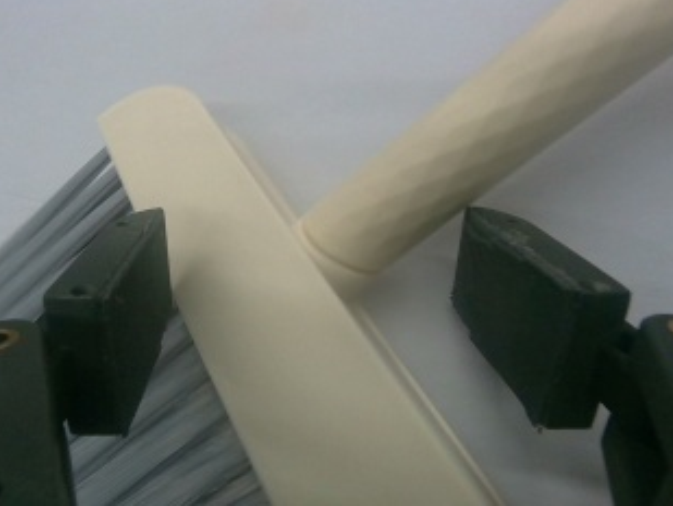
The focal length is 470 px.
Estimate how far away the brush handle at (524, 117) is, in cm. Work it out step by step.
Physical span ≈ 1.8 cm
Endpoints: (488, 67), (545, 145)
Span in pixels = sqrt((545 - 488)^2 + (145 - 67)^2) = 97 px
Depth = focal length * physical span / span in pixels = 470 * 1.8 / 97 = 8.7 cm
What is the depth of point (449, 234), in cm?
10.8
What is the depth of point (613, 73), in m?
0.084
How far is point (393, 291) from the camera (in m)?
0.102
